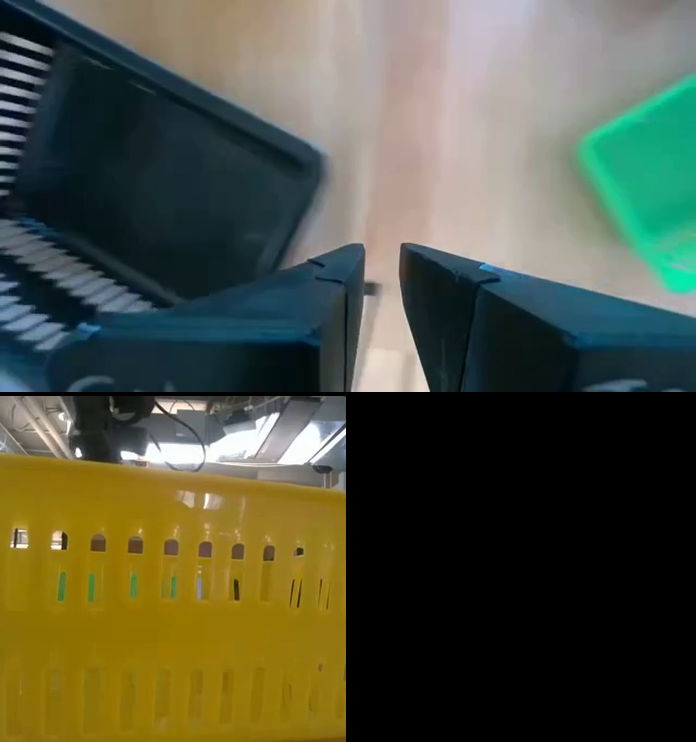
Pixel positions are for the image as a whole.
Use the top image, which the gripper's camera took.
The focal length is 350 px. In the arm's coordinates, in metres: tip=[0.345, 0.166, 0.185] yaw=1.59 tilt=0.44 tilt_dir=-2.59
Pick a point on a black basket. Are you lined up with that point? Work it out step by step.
Black basket: pixel (143, 196)
Spot straight below the gripper: (417, 227)
Error right in the picture ≈ -0.249 m
Error up in the picture ≈ 0.028 m
Picture right, in the arm's axes = (cos(yaw), sin(yaw)) = (cos(1.59), sin(1.59)) = (-0.019, 1.000)
Picture up, in the arm's axes = (-sin(yaw), cos(yaw)) = (-1.000, -0.019)
Move = error right × picture right + error up × picture up = -0.249 × (-0.019, 1.000) + 0.028 × (-1.000, -0.019) = (-0.023, -0.250) m
New position = tip + move = (0.345, 0.166) + (-0.023, -0.250) = (0.322, -0.084) m
Length of the move = √((-0.023)² + (-0.250)²) = 0.251 m
Lined up (within 0.02 m)? 0.251 ≥ 0.02, so no
